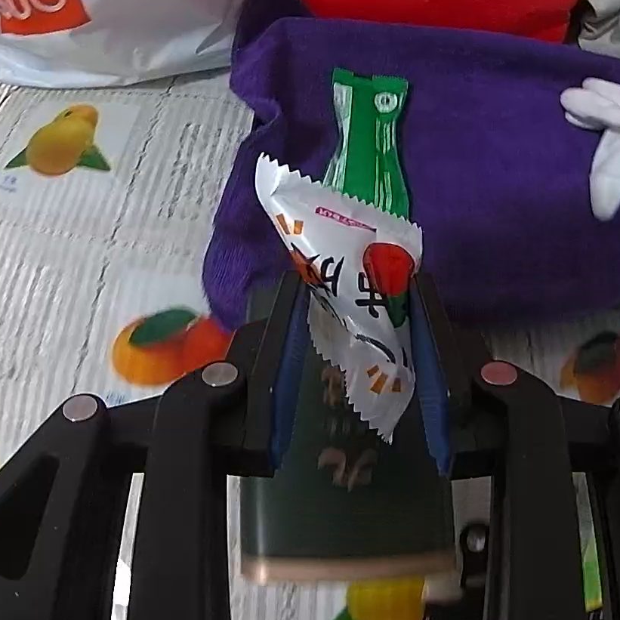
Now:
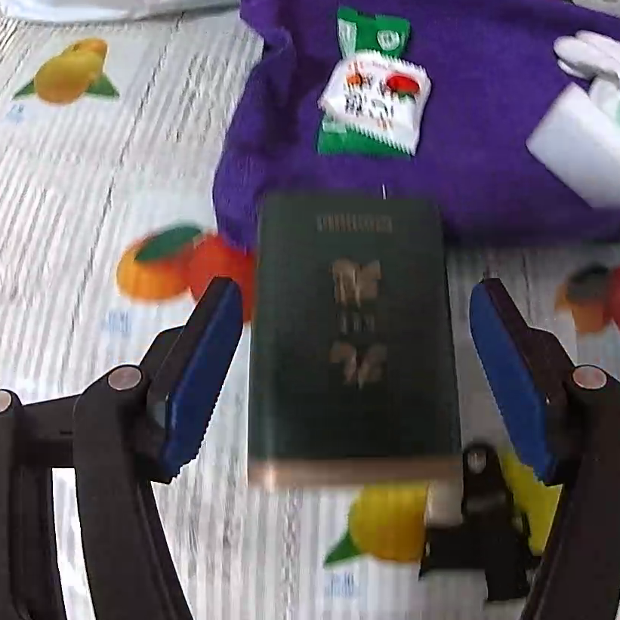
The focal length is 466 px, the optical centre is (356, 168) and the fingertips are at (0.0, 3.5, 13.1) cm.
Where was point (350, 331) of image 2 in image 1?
[340, 434]
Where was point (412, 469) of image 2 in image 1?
[405, 565]
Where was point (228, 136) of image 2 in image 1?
[219, 215]
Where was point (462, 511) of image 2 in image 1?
[461, 587]
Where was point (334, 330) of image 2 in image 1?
[323, 434]
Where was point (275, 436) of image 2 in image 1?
[266, 535]
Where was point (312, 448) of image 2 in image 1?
[302, 547]
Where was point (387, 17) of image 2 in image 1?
[385, 77]
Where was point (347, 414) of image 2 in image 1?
[337, 513]
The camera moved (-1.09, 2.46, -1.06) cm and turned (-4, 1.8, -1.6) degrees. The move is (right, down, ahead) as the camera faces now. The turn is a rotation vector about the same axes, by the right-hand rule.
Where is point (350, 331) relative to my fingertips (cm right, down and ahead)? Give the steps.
Match in image 1: (340, 434)
Lens distortion: too large to triangulate
Estimated depth: about 16.5 cm
Right of the camera: about -0.2 cm
Down from the camera: about 6.0 cm
Offset = (right, down, depth) - fingertips = (-0.2, 6.0, 16.5) - (0.0, 3.5, 13.1) = (-0.2, 2.5, 3.4) cm
Between the fingers? no
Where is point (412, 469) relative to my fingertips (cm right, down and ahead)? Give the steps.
Match in image 1: (405, 565)
Lens distortion: too large to triangulate
Estimated depth: about 14.0 cm
Right of the camera: about 2.0 cm
Down from the camera: about 10.7 cm
Offset = (right, down, depth) - fingertips = (2.0, 10.7, 14.0) - (0.0, 3.5, 13.1) = (2.0, 7.2, 0.9) cm
Between the fingers? no
